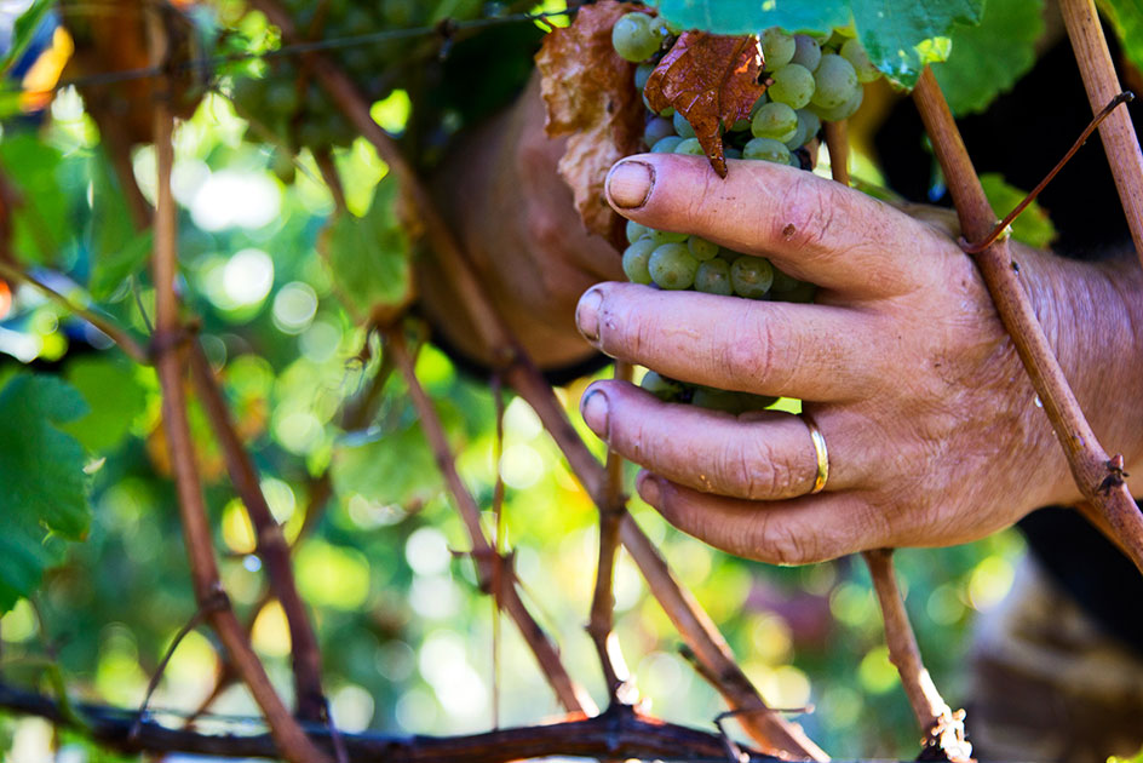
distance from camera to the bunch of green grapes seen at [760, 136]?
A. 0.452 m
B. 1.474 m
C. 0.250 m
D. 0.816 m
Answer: A
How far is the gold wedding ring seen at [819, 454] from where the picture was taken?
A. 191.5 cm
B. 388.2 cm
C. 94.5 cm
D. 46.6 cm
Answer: D
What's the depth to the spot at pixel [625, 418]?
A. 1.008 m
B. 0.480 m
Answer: B
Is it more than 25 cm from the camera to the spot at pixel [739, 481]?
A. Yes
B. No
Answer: A
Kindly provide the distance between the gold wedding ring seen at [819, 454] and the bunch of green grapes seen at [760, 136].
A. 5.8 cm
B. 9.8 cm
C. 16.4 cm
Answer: B
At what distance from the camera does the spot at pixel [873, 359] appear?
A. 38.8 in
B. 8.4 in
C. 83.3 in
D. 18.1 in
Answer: D
